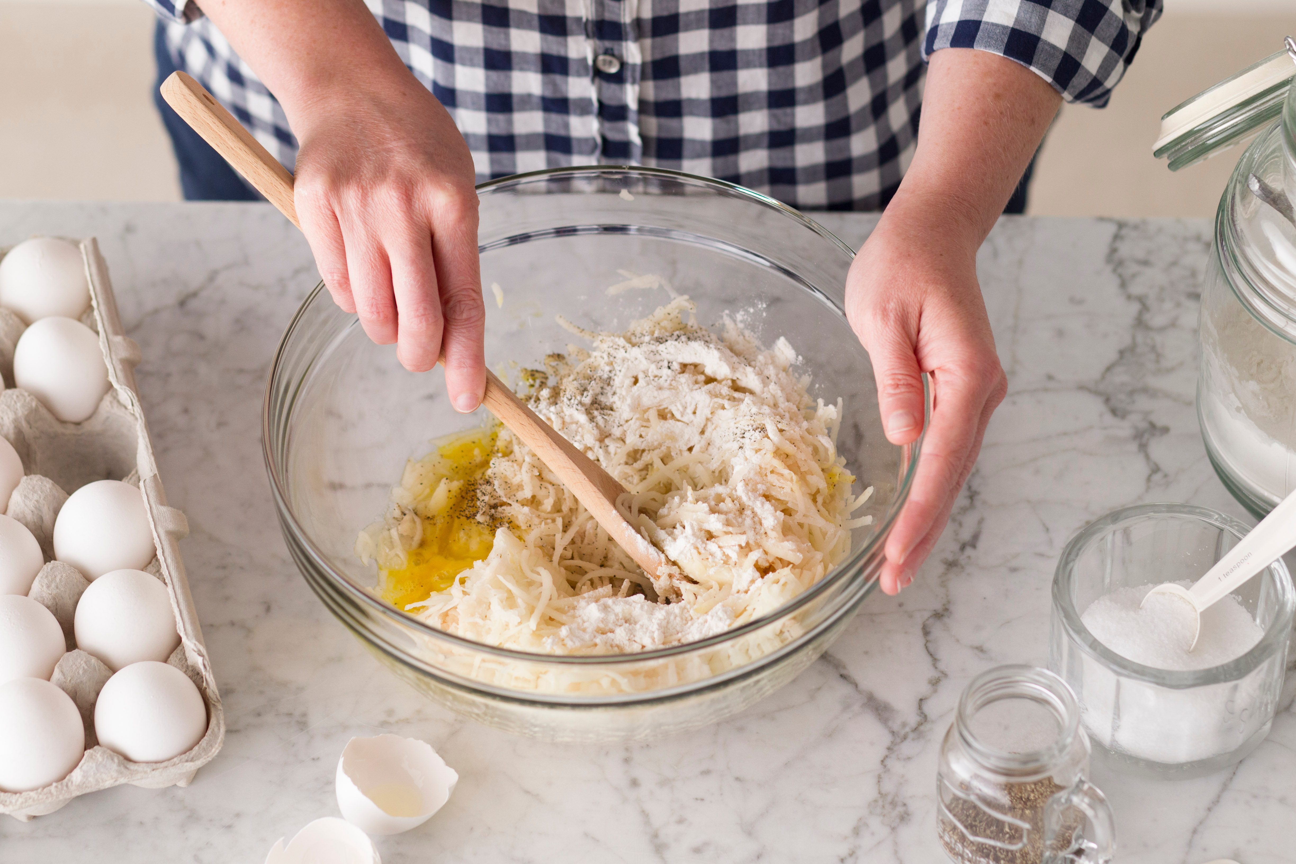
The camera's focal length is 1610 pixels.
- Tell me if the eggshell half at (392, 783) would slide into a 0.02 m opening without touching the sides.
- no
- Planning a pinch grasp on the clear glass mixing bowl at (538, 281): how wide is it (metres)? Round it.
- 0.26 m
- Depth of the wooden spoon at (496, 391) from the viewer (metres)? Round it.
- 0.61 m
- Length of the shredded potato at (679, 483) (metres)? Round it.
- 0.19 m
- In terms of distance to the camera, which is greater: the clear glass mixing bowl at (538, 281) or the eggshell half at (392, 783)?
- the clear glass mixing bowl
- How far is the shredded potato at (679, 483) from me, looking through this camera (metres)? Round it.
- 0.65 m
